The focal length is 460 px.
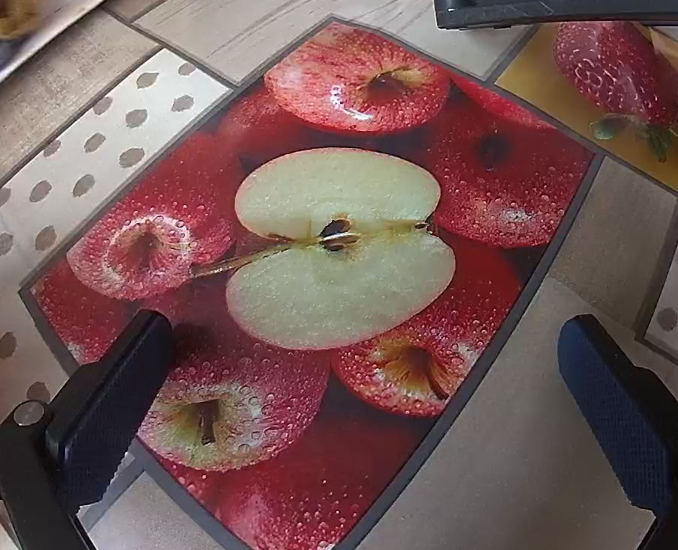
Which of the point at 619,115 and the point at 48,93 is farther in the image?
the point at 48,93

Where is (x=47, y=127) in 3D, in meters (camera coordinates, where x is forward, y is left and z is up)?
(0.155, 0.121, 0.054)

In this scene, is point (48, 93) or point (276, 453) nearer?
point (276, 453)

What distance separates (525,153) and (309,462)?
112 mm

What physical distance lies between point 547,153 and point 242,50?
0.400ft

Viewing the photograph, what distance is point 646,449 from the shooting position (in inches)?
2.52

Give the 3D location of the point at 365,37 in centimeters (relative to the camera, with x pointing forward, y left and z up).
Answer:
(16.3, -1.0, 9.2)

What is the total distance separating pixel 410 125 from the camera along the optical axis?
0.144 m

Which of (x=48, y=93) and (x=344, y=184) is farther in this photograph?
(x=48, y=93)

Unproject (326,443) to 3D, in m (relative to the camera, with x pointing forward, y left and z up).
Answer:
(0.105, 0.003, -0.040)

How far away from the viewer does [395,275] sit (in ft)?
0.403

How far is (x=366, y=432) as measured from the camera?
105 millimetres

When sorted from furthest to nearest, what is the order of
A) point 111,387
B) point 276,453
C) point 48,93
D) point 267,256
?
point 48,93 > point 267,256 > point 276,453 > point 111,387

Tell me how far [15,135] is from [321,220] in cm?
14.0

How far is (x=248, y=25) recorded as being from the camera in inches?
6.77

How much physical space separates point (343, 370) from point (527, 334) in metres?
0.048

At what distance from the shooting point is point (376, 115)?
0.146 metres

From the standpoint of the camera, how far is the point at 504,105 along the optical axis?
0.475ft

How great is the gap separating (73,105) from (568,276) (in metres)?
0.192

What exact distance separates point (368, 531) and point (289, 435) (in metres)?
0.030

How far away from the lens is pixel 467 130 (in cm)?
14.1

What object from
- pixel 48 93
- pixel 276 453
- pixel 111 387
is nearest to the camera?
pixel 111 387

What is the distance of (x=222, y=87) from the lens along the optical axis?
0.157 m
